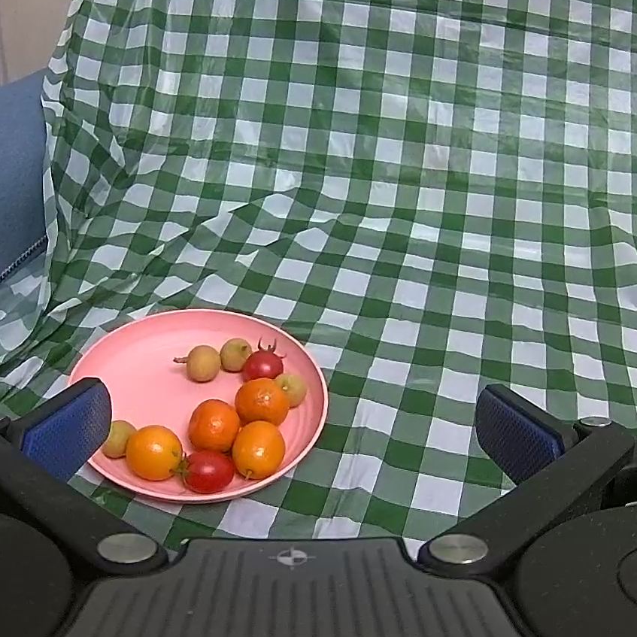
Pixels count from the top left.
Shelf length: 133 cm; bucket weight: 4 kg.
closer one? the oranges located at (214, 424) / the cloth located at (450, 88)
Looks like the oranges.
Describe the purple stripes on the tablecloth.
The tablecloth has no purple stripes; it has a green and white checked pattern.
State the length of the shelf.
The shelf is 133 cm long.
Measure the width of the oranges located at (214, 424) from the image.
Roughly 3.4 cm.
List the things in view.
Plate, orange fruits, red tomatoes, small greenish-brown fruits, checked tablecloth, blue fabric, gripper.
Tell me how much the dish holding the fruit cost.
Can't tell from the photo.
